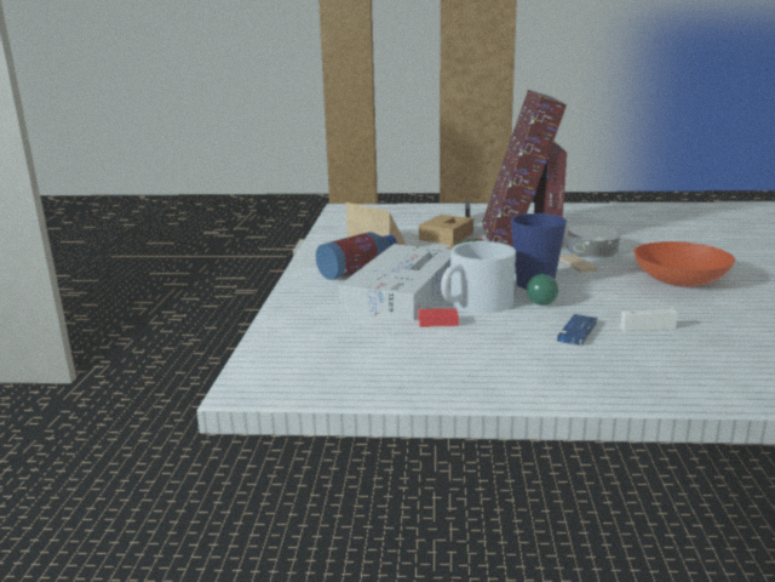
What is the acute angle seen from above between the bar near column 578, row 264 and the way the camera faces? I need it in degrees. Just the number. 14
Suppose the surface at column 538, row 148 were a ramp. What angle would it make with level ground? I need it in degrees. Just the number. 90
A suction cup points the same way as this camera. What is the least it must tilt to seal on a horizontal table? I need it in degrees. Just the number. 69
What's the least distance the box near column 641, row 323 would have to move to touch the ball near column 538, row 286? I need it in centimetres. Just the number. 9.6
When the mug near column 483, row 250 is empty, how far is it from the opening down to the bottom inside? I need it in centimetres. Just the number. 6.6
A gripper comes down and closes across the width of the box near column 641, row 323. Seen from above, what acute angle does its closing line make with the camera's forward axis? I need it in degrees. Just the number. 5
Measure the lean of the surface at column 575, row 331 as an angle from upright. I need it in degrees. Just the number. 89
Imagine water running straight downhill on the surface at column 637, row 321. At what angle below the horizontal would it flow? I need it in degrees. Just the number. 90
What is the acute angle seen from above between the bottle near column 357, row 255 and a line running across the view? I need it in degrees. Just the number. 42
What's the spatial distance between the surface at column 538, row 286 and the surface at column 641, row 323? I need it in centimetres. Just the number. 13.9
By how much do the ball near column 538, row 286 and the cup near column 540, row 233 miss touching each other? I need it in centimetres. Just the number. 2.9
